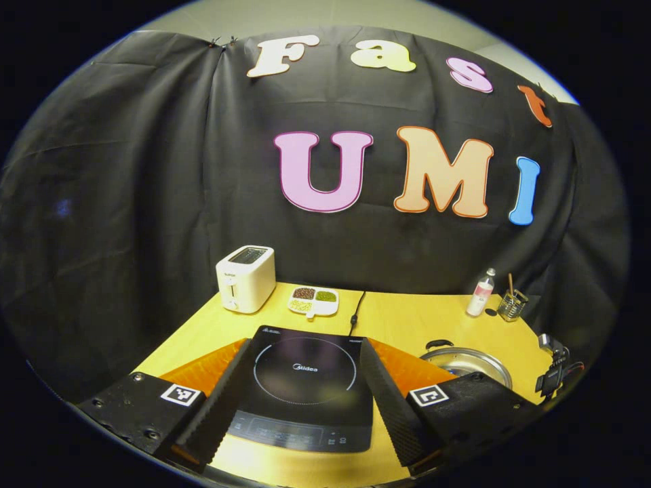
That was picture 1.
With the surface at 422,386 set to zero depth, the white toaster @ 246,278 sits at 0.452m.
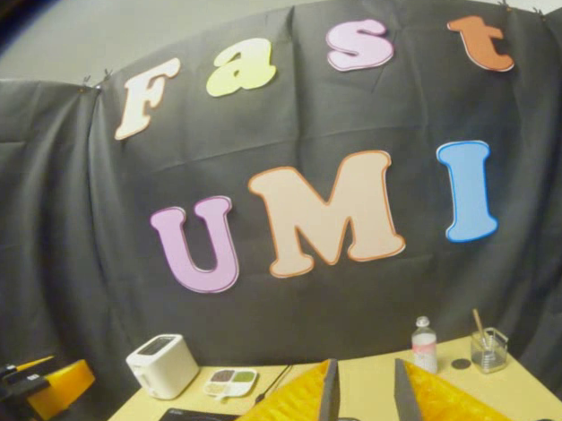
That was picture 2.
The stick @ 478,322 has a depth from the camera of 0.536m.
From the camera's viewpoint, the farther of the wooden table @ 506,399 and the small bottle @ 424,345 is the small bottle.
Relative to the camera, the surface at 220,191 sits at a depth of 0.782m.
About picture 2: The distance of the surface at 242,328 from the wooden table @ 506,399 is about 0.740m.
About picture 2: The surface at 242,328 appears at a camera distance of 0.797m.
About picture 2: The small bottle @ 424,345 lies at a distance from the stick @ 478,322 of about 0.164m.
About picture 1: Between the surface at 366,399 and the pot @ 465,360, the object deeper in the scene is the pot @ 465,360.
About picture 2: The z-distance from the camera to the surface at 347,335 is 0.728m.
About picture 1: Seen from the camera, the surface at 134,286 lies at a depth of 0.461m.
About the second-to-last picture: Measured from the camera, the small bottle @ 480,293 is 0.535m away.
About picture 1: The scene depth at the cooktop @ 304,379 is 0.309m.
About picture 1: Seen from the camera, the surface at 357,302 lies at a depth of 0.661m.
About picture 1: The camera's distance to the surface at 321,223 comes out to 0.686m.
